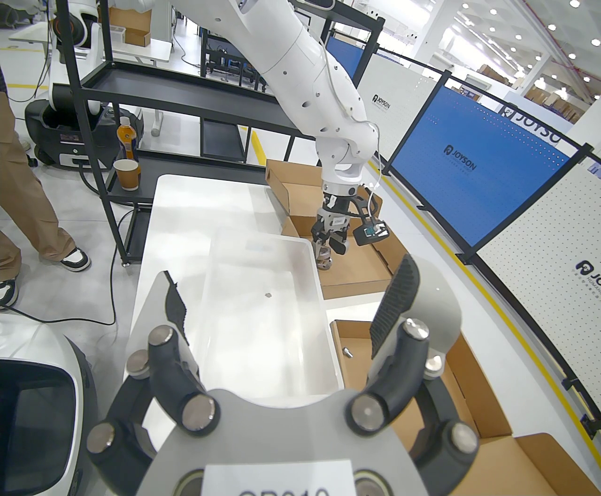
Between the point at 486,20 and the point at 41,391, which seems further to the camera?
the point at 486,20

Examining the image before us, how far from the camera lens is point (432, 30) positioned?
284.2cm

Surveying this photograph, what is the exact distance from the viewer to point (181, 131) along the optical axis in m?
1.740

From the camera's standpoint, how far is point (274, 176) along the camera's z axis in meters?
0.642

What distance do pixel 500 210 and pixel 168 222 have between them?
2.231 metres

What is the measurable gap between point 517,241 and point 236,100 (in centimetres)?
206.9

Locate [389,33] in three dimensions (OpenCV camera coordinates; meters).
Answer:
(1.562, -3.239, 3.255)

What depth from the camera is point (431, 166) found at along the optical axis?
2.152 meters

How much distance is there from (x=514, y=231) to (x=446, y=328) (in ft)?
7.262

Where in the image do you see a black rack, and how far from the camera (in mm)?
[140,93], 617 mm

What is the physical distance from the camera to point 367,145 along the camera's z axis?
40.8 centimetres

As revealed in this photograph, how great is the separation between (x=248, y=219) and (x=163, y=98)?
0.435m

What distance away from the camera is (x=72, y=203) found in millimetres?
1091

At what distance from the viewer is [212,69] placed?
2.623 meters

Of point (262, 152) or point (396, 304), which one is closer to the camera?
point (396, 304)

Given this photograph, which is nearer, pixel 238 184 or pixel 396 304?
pixel 396 304

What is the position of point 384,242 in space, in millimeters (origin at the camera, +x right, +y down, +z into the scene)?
(271, -2, 644)

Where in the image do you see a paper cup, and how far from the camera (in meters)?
(127, 174), 0.782 meters

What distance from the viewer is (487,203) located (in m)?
1.722
